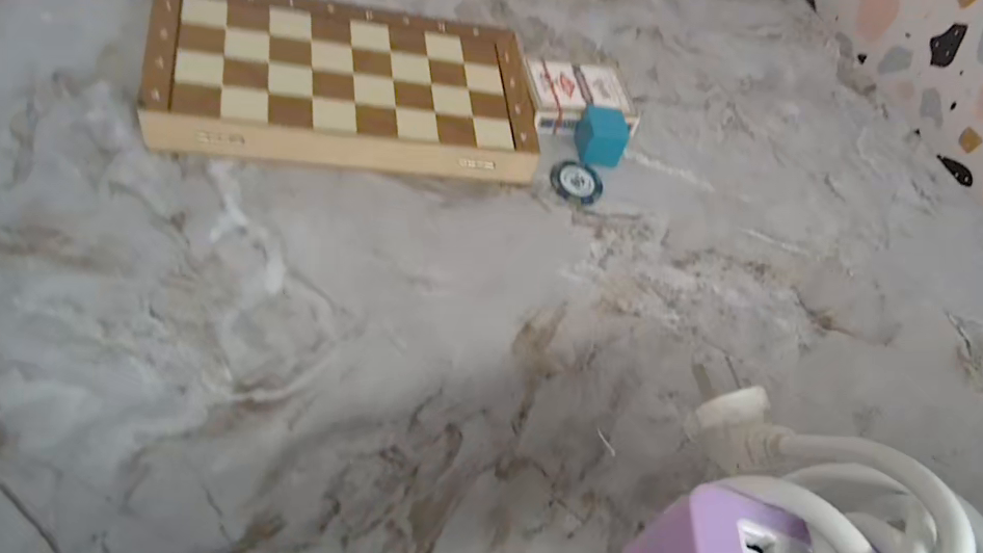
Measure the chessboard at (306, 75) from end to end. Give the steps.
Real size ≈ 23.6 cm
Opposite edges: (144, 60), (530, 96)
Size in pixels = √((530 − 144)² + (96 − 60)²) = 388 px
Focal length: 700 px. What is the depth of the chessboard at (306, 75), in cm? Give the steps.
Depth = focal length × real size ÷ size in pixels = 700 × 23.6 ÷ 388 = 42.6 cm
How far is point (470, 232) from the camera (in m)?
0.456
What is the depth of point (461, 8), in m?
0.570
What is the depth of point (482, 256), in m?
0.449
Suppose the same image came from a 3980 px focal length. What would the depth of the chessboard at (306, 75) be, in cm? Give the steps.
Depth = focal length × real size ÷ size in pixels = 3980 × 23.6 ÷ 388 = 242.1 cm
